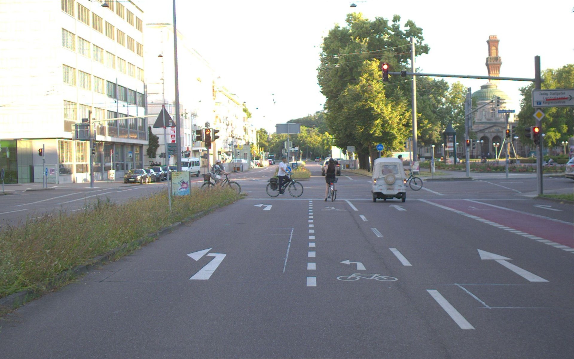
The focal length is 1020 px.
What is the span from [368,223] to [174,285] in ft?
45.1

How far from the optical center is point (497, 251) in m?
17.8

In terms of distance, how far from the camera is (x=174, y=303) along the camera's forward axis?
1116cm

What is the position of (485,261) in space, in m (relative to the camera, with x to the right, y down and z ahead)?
(3.14, 1.33, 16.06)

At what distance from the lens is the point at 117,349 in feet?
27.8

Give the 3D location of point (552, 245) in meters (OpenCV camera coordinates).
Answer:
(4.95, 1.29, 19.02)

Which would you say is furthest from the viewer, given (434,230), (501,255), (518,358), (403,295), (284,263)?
(434,230)

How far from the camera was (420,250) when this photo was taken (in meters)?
17.9

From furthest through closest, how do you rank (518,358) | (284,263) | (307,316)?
(284,263) > (307,316) > (518,358)

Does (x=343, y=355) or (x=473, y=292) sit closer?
(x=343, y=355)

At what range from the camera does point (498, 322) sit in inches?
391

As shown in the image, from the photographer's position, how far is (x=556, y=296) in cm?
1194

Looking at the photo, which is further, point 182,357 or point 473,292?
point 473,292

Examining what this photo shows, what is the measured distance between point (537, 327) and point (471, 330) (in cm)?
72

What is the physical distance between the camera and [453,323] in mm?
9892

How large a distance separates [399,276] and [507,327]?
413 cm

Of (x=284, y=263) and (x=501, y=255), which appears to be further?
(x=501, y=255)

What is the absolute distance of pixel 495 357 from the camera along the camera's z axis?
26.9 ft

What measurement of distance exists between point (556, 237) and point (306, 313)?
11.4m

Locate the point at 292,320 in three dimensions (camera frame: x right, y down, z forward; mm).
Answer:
(75, 1410, 10033)

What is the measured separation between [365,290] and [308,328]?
2952 mm

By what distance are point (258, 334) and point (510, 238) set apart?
40.9 feet

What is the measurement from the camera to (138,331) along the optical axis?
934cm
